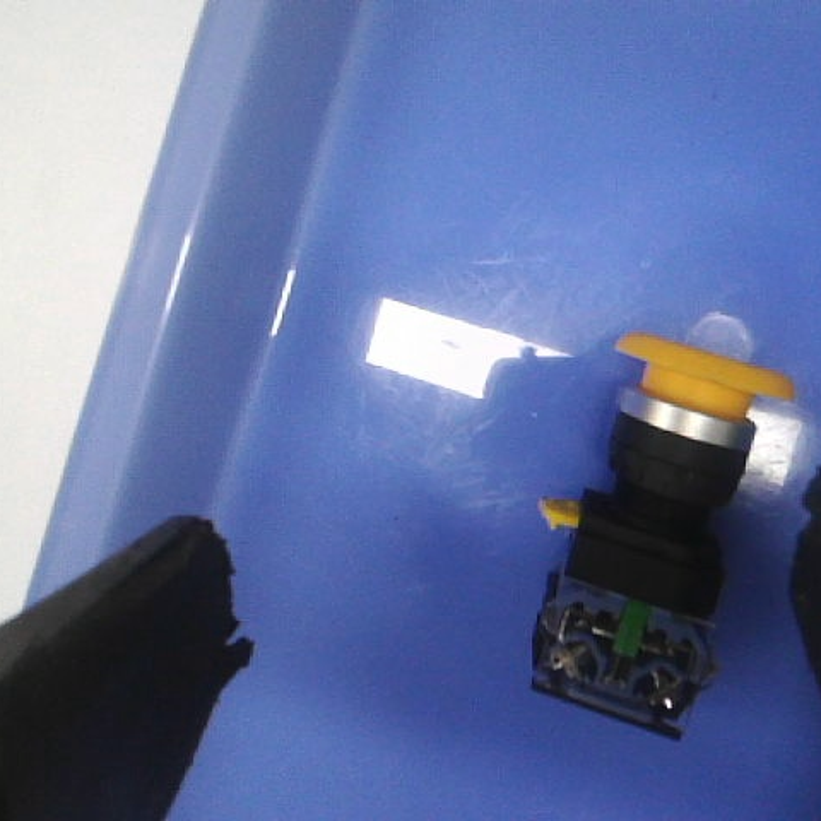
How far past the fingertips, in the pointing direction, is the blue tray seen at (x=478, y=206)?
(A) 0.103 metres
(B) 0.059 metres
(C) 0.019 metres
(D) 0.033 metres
(A) 0.103 metres

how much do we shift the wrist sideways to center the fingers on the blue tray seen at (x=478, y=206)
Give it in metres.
left by 0.006 metres

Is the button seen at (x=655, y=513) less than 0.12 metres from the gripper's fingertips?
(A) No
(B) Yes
(B) Yes

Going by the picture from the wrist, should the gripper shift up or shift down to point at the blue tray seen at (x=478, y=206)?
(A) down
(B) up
(B) up

